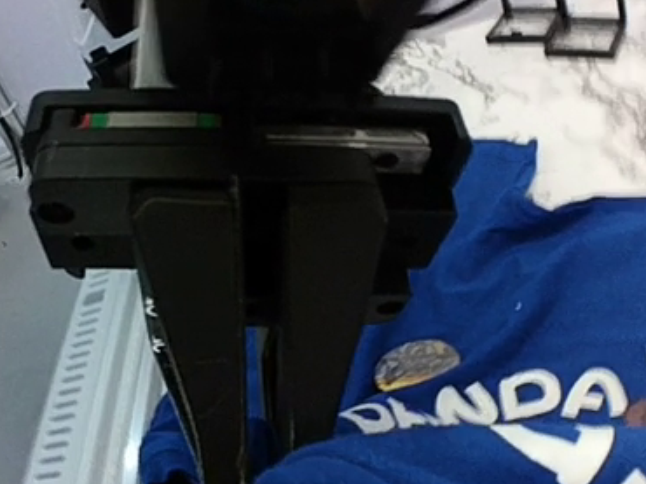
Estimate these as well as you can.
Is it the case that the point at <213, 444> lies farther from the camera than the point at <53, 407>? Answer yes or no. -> no
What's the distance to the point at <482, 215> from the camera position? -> 14.6 inches or so.
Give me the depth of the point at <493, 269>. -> It's 13.1 inches away.
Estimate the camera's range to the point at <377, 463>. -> I'd say 3.5 inches.
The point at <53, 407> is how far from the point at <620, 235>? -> Best guess: 14.3 inches.
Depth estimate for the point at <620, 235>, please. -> I'd say 12.6 inches.
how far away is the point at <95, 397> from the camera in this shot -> Approximately 13.7 inches.
